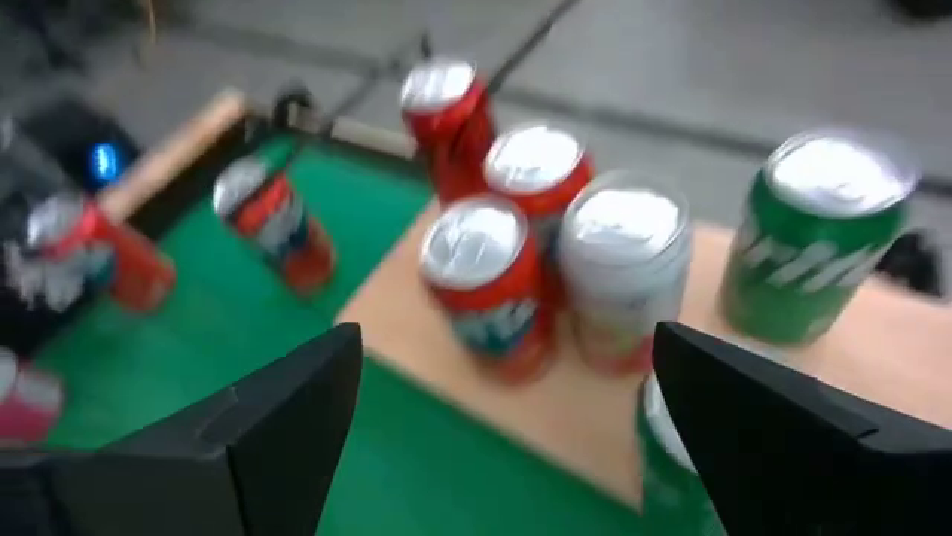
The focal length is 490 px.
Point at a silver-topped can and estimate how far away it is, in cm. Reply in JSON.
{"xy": [626, 224], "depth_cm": 23.1}
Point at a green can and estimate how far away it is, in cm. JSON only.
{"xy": [824, 218], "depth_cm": 21.1}
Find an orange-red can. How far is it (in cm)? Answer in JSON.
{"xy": [481, 261], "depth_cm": 23.6}
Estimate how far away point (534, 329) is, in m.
0.274
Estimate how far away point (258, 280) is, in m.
0.504
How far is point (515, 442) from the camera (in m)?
0.348
